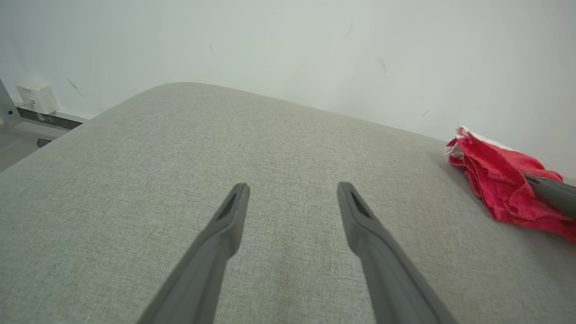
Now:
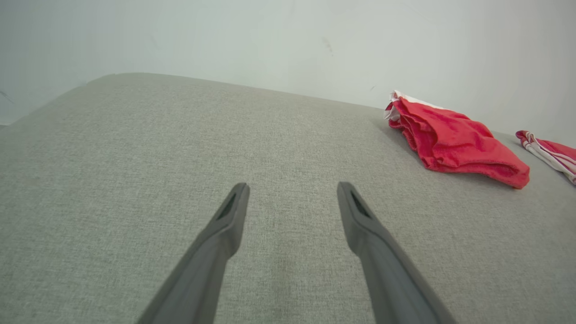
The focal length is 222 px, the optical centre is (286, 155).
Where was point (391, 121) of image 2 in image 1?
[452, 158]
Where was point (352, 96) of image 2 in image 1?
[401, 120]
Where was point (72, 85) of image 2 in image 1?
[134, 87]
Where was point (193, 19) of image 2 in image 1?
[252, 34]
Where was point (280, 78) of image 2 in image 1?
[328, 97]
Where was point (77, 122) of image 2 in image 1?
[144, 130]
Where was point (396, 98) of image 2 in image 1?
[461, 135]
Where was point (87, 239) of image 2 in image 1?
[151, 257]
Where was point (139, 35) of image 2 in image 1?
[200, 46]
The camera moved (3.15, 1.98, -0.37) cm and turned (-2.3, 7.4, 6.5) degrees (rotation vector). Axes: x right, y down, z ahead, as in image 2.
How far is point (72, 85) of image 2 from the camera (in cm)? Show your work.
Same point in image 1: (134, 87)
Lens distortion: too large to triangulate
Depth by eye ≈ 58.6 cm
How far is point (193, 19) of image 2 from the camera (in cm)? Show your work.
Same point in image 1: (252, 34)
Lens distortion: small
Corrected for the turn = (252, 34) rotated by (2.3, -7.4, -6.5) degrees = (206, 24)
Parallax in x = 206 - 193 = 13 px
Pixels from centre = 206 - 286 = -80 px
Depth = (focal length * move right - pixels from centre * move ahead) / parallax = (222 * 3.15 - (-80) * (-0.37)) / 13 = (699.3 - 29.6) / 13 = 669.7 / 13 = 51.5 cm
